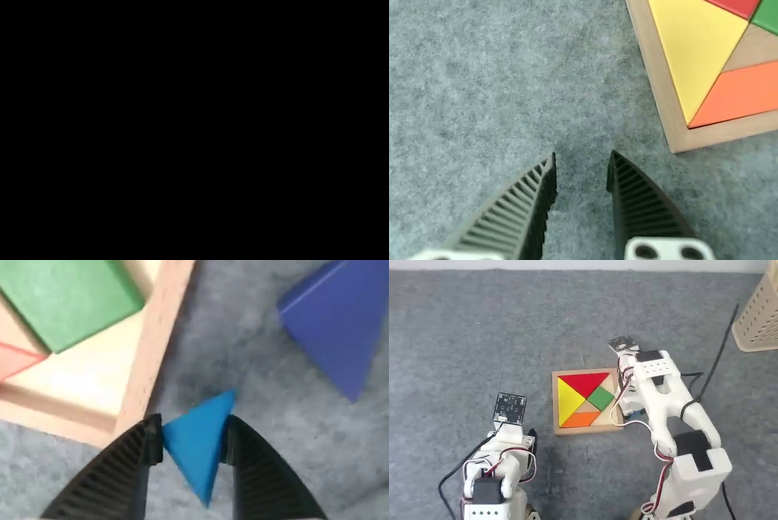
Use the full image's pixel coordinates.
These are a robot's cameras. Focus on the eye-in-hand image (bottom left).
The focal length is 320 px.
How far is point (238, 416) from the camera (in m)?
0.133
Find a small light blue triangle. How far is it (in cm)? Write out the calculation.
Position in the image: (197, 442)
Opposite edges: (162, 435), (221, 449)
Size in the image = √((221 − 162)² + (449 − 435)²) = 61 px
Real size ≈ 2.2 cm
Distance from the camera = focal length × real size / size in the image = 320 × 2.2 / 61 = 11.5 cm
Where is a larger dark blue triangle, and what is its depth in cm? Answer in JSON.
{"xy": [346, 328], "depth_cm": 10.4}
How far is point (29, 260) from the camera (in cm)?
9.5
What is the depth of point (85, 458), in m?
0.148
